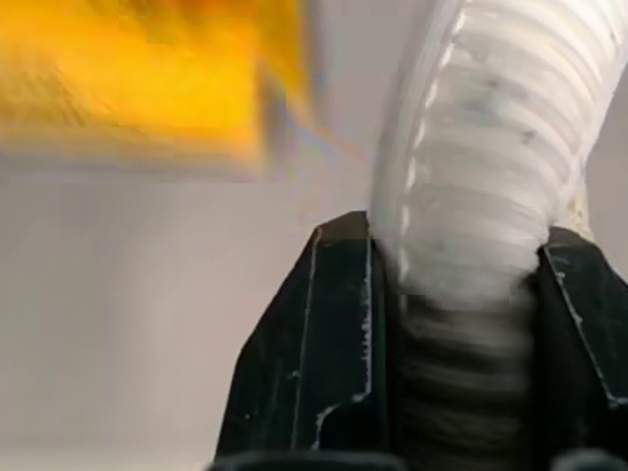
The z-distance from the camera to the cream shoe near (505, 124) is 7.5 cm.
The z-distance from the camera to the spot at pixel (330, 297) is 7.1 cm.
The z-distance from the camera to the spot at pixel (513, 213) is 7.5 cm.
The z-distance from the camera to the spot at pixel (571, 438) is 6.6 cm.
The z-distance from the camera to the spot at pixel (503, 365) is 7.7 cm.
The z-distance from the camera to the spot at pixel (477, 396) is 7.7 cm.
